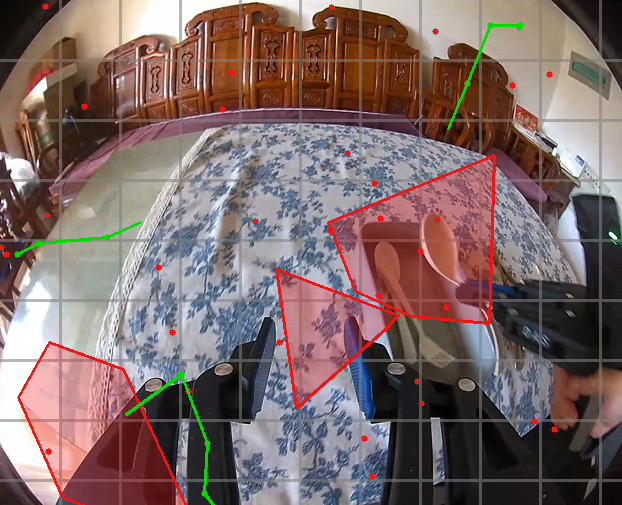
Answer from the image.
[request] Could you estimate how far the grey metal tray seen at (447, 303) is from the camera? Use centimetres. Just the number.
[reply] 27.2
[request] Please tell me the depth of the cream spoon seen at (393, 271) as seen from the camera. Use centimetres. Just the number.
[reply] 28.1
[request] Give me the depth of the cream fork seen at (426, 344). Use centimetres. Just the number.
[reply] 23.9
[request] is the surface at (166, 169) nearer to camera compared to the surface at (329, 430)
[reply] no
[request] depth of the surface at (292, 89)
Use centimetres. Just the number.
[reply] 100.9
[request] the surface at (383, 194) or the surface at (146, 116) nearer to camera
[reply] surface at (383, 194)
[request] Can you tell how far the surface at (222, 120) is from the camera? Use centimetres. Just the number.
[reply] 94.3
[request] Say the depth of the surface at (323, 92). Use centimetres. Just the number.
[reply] 102.7
